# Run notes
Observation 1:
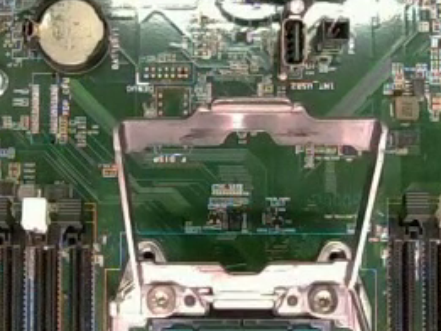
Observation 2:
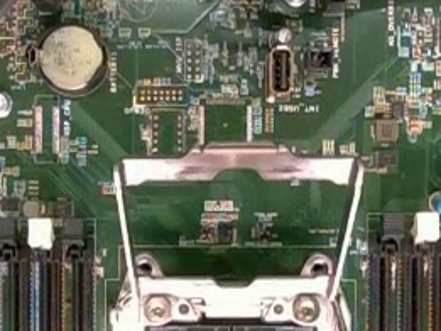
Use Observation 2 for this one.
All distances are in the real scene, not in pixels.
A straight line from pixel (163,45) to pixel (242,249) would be 0.070 meters long.
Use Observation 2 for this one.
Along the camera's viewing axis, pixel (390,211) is 0.213 meters out.
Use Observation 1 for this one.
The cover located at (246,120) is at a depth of 0.147 meters.
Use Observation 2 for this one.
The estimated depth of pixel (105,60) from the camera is 0.212 meters.
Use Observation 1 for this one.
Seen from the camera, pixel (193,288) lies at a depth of 0.190 meters.
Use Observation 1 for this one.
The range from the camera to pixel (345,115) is 0.196 meters.
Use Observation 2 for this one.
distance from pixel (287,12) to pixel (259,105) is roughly 0.031 meters
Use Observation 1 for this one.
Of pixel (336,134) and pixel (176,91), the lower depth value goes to pixel (336,134).
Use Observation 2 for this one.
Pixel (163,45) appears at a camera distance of 0.215 meters.
